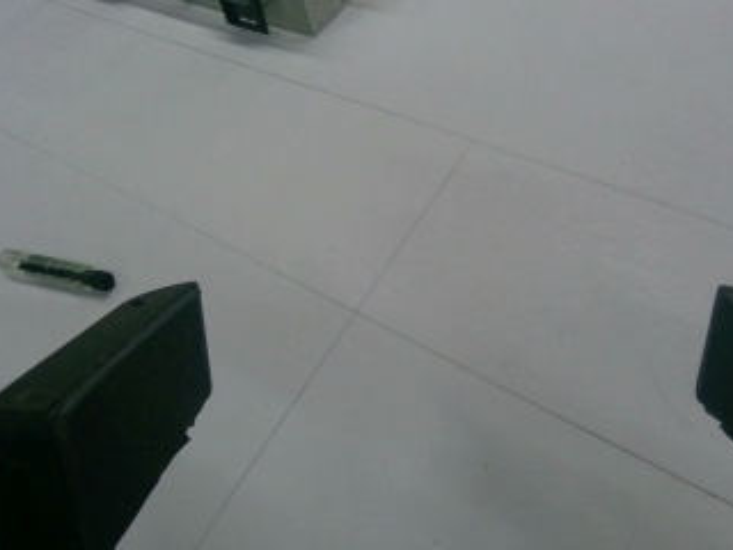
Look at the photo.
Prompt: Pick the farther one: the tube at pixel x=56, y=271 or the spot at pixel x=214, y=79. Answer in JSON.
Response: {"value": "spot at pixel x=214, y=79"}

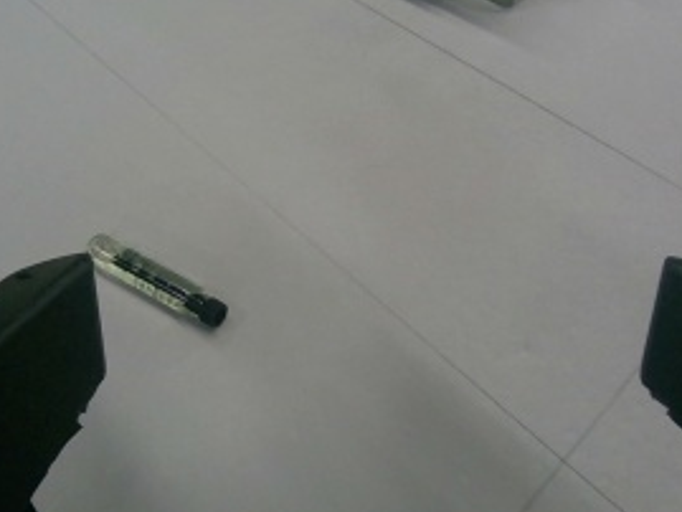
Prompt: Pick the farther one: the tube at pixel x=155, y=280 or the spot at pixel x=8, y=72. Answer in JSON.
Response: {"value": "spot at pixel x=8, y=72"}

